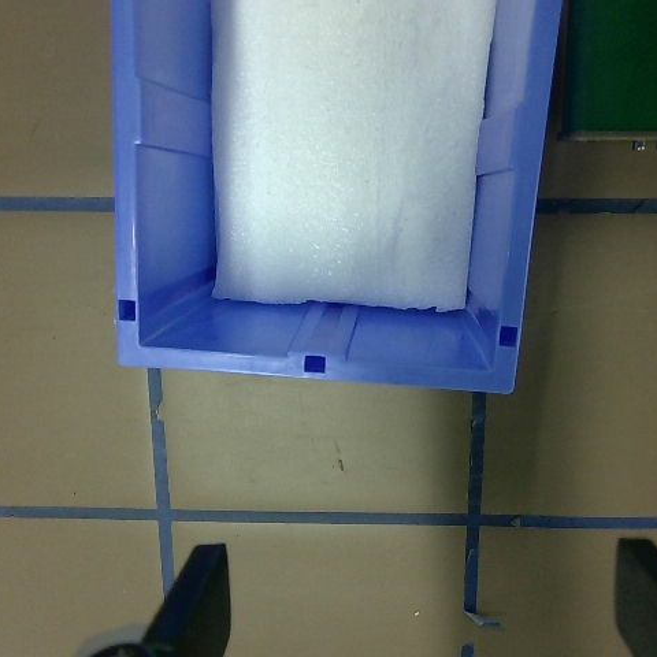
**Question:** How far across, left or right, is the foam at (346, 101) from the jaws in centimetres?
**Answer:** left: 2.7 cm

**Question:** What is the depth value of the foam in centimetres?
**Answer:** 38.1 cm

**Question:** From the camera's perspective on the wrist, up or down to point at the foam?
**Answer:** up

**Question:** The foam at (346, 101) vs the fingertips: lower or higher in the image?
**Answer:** higher

